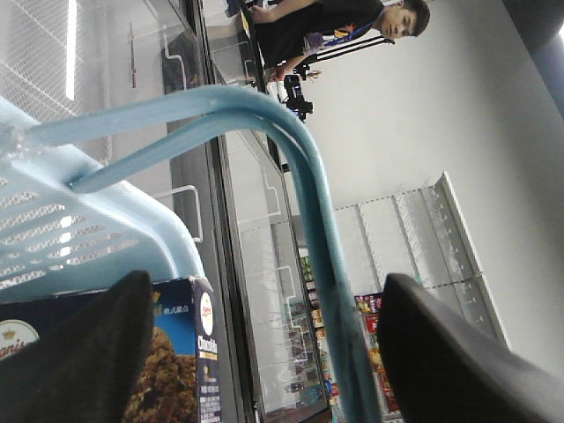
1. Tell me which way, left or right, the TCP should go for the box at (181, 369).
left
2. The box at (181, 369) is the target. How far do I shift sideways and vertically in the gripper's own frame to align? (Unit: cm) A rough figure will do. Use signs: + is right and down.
-4, 9
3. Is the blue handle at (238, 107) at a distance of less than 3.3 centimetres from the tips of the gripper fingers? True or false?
false
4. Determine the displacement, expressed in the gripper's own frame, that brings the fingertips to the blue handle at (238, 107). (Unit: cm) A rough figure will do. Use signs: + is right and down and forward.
-1, -5, 4
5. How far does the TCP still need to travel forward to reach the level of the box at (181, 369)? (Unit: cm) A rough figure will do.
7
